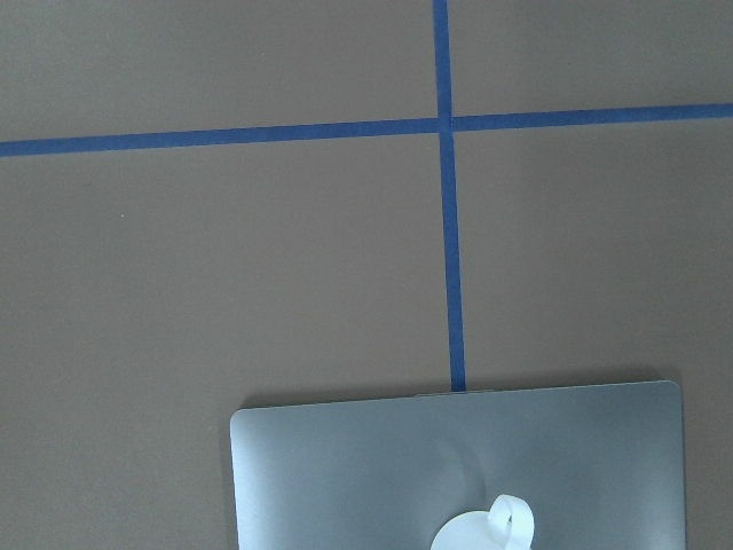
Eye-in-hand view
What is the direct line distance between the cup at <486, 534> and the laptop at <367, 460> (cm)? Answer in JSON.

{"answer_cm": 9.2}

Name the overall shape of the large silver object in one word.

rectangular

What's the camera depth reading for the spot at pixel <96, 290> (cm)? Answer in JSON.

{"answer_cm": 36.5}

The cup at <486, 534> is how far from the camera (cm)? Answer in JSON.

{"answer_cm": 35.2}

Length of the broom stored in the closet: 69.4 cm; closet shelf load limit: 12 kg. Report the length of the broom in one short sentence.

The broom is 69.4 cm long.

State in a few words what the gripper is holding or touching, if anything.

nothing visible; no gripper in view

How far does the spot at pixel <212, 503> lie from the point of view of this shot (cm)? Answer in JSON.

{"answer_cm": 37.2}

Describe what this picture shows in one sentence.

A flat silver object like a closed laptop lies on a grey surface marked with crossing blue lines, with a white object with a handle on top of it at the bottom edge.

